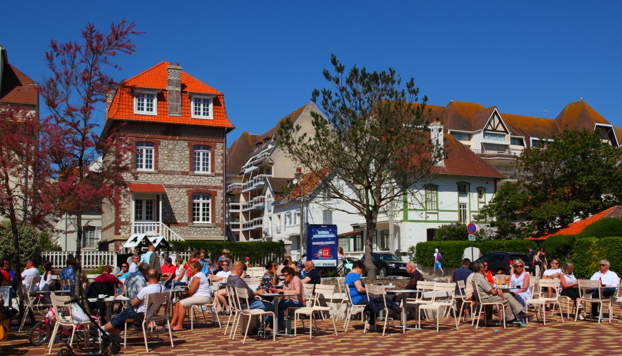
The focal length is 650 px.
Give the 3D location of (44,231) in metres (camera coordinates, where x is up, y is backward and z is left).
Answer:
(-1.15, -13.99, 5.76)

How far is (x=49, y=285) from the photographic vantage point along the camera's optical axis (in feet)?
51.0

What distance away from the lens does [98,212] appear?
1969 inches

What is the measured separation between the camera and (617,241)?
23688 mm

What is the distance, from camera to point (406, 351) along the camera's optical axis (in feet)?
32.7

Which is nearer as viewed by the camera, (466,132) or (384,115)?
(384,115)

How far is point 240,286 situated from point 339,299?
364 centimetres

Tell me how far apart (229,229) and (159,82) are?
14.2 metres

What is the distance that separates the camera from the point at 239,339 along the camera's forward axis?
11578mm

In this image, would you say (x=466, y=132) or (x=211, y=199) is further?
(x=466, y=132)

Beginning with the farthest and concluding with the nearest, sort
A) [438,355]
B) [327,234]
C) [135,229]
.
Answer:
[135,229] > [327,234] > [438,355]

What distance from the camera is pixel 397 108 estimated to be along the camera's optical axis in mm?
19859

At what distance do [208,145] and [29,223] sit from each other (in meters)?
25.3

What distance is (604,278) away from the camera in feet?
46.0

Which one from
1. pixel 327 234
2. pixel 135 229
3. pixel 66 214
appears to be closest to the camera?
pixel 66 214

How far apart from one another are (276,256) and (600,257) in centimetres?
1892

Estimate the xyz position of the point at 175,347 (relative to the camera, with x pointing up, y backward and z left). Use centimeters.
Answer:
(-276, -1054, 220)

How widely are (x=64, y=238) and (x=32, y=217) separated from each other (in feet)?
130

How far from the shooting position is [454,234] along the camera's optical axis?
39.7m

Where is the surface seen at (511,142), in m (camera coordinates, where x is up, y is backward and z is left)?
(4.02, -72.81, -22.58)

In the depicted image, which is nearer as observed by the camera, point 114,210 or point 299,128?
point 299,128

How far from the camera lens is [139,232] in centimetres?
3616

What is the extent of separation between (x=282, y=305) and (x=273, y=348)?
1.61 m
